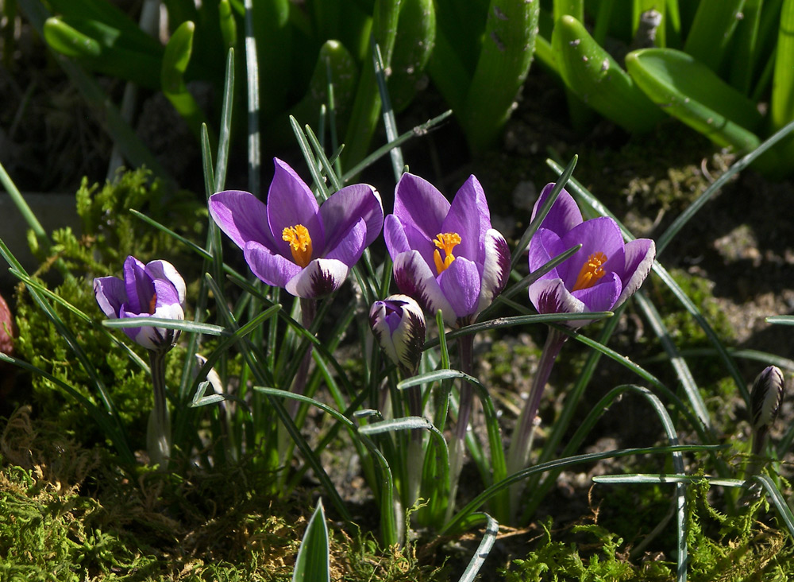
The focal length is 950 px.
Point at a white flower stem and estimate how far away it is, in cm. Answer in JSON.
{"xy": [159, 413], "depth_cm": 29.0}
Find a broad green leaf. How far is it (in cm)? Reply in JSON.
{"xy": [695, 96], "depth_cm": 35.9}
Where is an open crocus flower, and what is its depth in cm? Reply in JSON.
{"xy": [300, 231], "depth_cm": 26.6}
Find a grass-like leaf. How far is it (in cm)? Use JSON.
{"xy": [167, 325], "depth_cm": 25.3}
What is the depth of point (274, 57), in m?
0.38
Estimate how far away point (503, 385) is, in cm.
37.7
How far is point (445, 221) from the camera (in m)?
0.27
